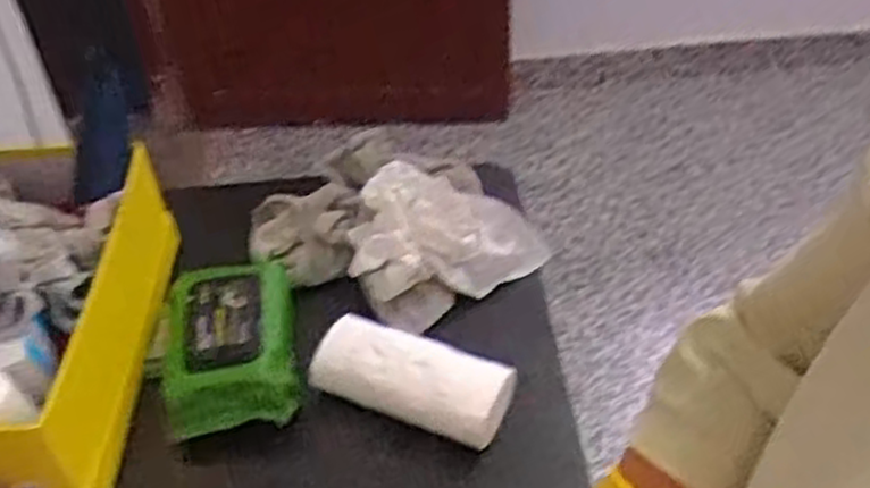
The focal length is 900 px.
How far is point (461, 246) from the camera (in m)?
0.773
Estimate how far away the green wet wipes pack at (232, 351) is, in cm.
73.1
